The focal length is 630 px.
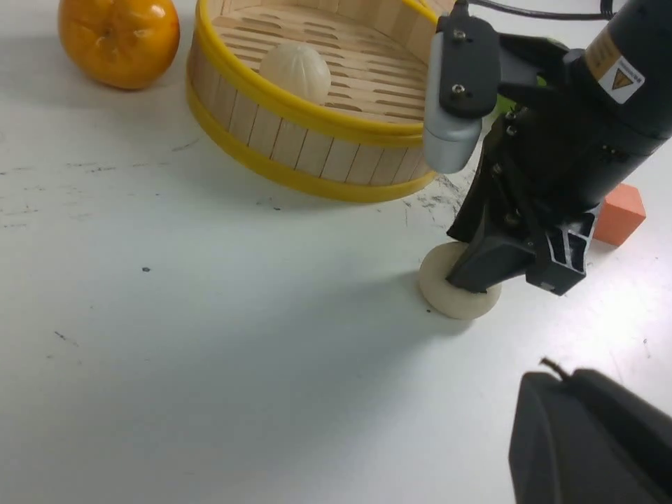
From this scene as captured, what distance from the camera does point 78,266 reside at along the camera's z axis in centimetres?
35.4

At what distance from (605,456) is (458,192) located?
0.428 m

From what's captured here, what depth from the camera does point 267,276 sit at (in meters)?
0.389

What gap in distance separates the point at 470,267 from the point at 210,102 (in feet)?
0.718

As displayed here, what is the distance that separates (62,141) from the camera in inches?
16.29

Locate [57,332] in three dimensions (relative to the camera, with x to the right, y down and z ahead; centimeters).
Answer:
(-14.4, 4.2, 32.3)

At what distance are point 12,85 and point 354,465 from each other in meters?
0.342

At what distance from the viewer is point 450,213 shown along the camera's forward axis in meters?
0.487

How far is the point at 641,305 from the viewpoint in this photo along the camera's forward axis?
0.482m

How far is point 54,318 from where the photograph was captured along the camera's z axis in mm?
327

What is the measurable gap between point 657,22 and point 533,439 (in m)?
0.217

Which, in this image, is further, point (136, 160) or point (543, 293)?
point (543, 293)

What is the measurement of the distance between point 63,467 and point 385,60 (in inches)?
16.28

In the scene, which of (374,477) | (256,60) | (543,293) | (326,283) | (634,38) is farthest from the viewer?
(256,60)

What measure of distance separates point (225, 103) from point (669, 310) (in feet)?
1.193

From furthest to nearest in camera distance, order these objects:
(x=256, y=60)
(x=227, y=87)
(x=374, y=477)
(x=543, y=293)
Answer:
(x=256, y=60), (x=543, y=293), (x=227, y=87), (x=374, y=477)

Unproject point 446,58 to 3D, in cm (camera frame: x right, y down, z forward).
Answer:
(5.0, -8.7, 28.9)

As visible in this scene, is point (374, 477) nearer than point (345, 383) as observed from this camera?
Yes

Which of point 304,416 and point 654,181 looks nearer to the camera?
point 304,416

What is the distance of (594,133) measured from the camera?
0.292 meters

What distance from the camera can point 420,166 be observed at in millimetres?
466

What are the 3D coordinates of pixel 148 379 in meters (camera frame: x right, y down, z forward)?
(-0.096, 0.065, 0.320)

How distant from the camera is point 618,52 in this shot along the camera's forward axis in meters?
0.274
